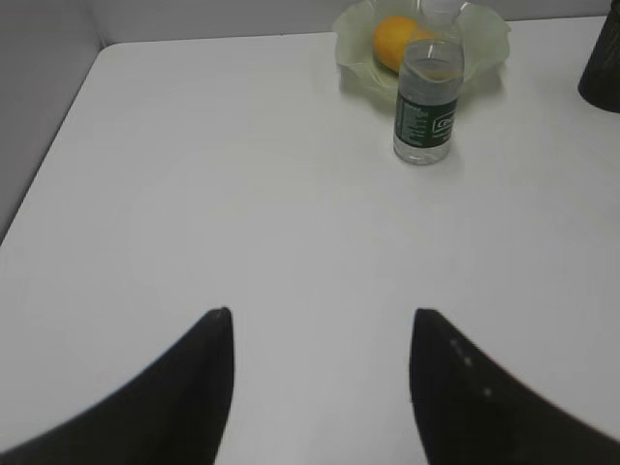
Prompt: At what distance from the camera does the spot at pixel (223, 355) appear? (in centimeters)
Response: The camera is 10.7 cm from the spot at pixel (223, 355).

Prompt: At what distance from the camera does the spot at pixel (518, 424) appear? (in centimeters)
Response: The camera is 7.1 cm from the spot at pixel (518, 424).

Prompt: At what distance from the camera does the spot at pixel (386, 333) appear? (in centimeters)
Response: The camera is 37.6 cm from the spot at pixel (386, 333).

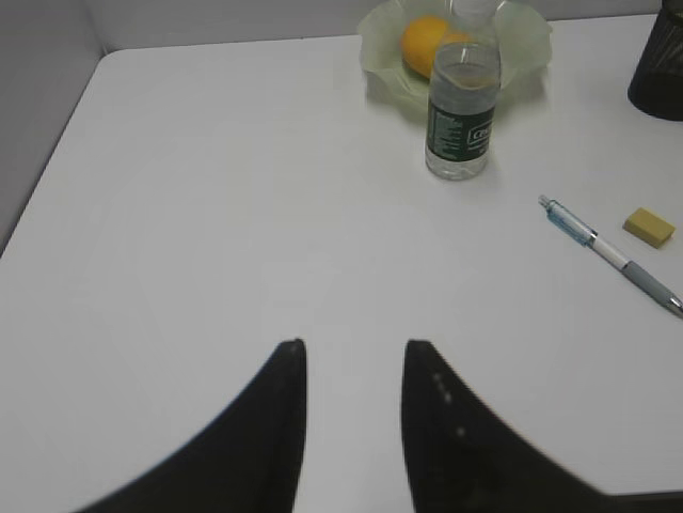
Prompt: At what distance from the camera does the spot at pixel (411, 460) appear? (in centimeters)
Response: The camera is 10.7 cm from the spot at pixel (411, 460).

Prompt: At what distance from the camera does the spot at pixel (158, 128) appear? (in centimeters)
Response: The camera is 58.1 cm from the spot at pixel (158, 128).

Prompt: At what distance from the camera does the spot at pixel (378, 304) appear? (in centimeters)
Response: The camera is 41.5 cm from the spot at pixel (378, 304).

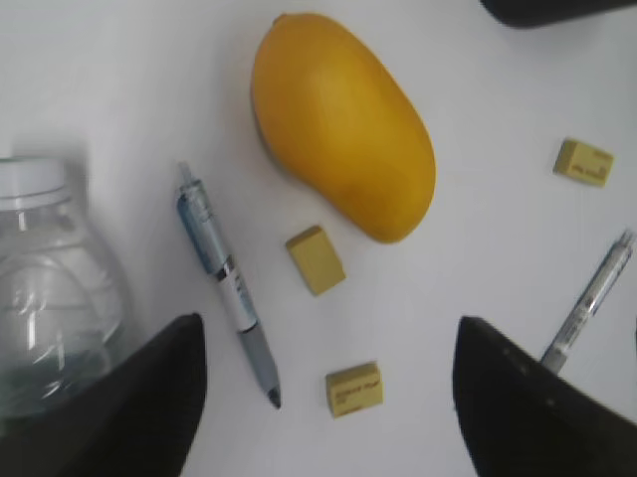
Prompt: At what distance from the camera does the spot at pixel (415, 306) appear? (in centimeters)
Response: The camera is 30.1 cm from the spot at pixel (415, 306).

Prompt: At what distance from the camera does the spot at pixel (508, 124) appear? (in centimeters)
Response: The camera is 29.2 cm from the spot at pixel (508, 124).

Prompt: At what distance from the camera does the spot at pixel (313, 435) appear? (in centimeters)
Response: The camera is 30.0 cm from the spot at pixel (313, 435).

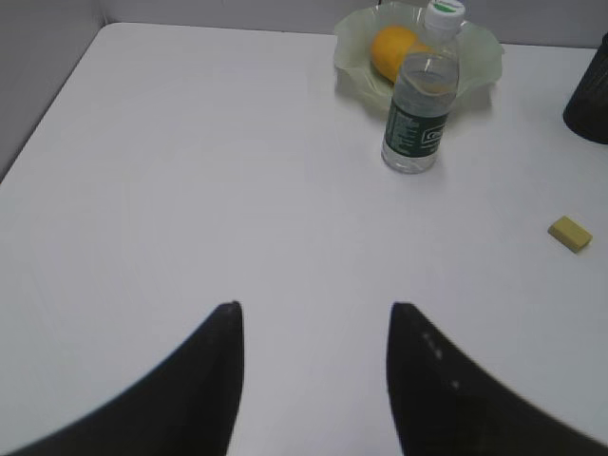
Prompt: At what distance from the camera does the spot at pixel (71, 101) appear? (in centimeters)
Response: The camera is 56.6 cm from the spot at pixel (71, 101).

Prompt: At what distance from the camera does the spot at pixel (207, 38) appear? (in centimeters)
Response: The camera is 67.6 cm from the spot at pixel (207, 38).

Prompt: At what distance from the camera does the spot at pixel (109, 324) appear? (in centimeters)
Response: The camera is 37.5 cm from the spot at pixel (109, 324).

